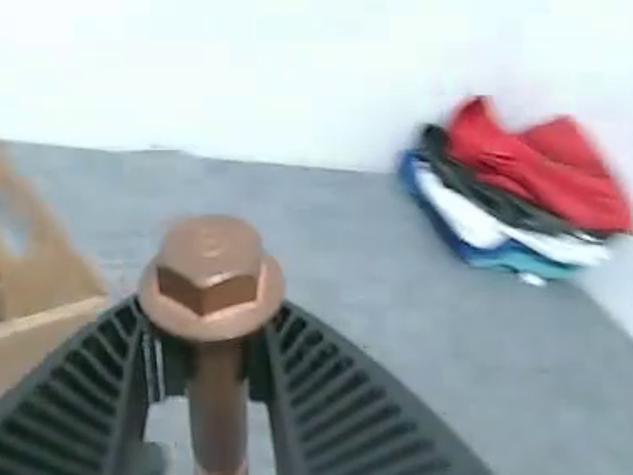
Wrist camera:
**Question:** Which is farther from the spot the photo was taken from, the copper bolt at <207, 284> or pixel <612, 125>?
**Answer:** pixel <612, 125>

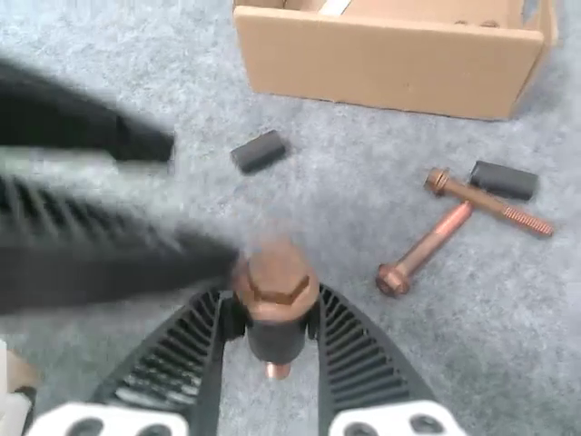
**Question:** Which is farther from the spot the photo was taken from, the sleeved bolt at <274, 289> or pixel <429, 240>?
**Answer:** pixel <429, 240>

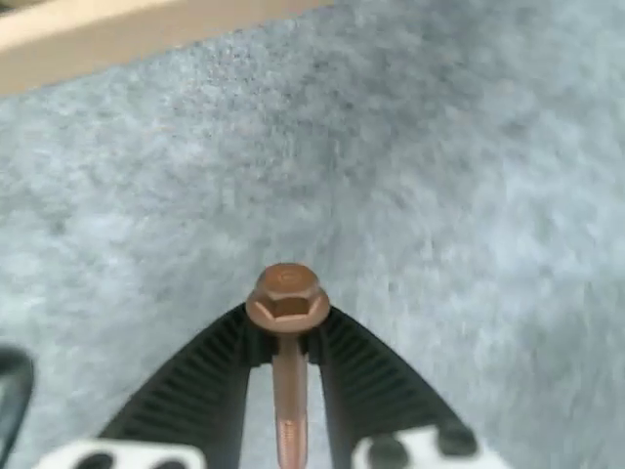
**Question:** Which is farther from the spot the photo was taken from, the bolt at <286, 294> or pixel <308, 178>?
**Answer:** pixel <308, 178>

